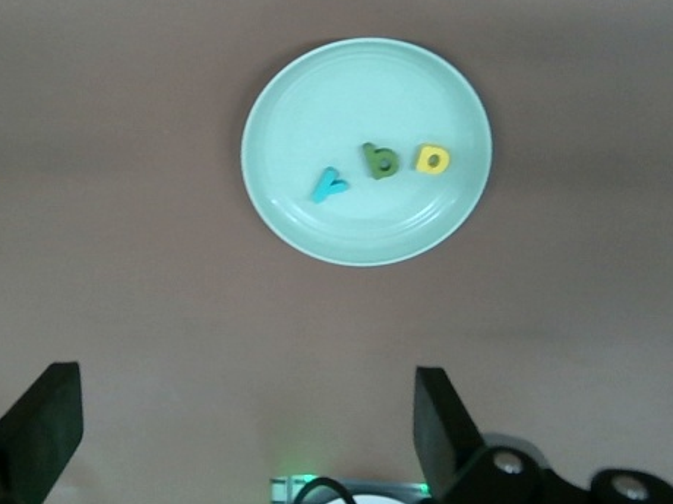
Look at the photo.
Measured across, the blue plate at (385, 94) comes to 19.6 cm.
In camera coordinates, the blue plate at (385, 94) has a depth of 44.8 cm.
